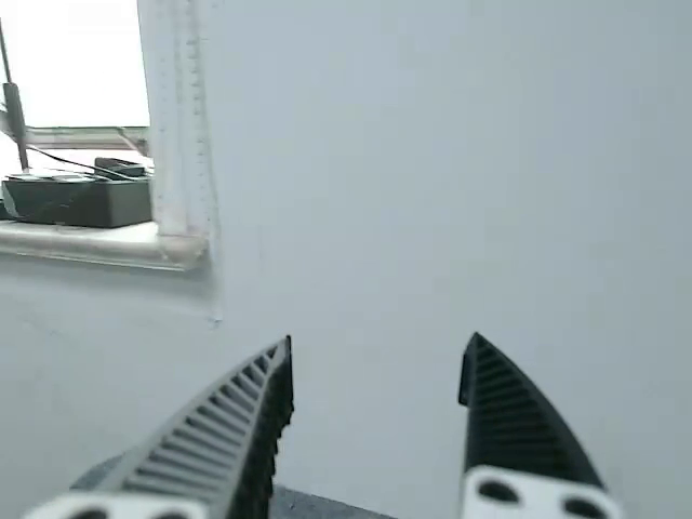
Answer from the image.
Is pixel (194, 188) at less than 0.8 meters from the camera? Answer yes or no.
Yes

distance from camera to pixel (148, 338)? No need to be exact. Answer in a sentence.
The scene depth at pixel (148, 338) is 0.52 meters.

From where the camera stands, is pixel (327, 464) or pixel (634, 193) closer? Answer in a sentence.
Between pixel (327, 464) and pixel (634, 193), the lens is nearest to pixel (634, 193).

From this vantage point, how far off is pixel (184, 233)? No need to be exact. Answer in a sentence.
The camera's distance to pixel (184, 233) comes out to 0.46 meters.

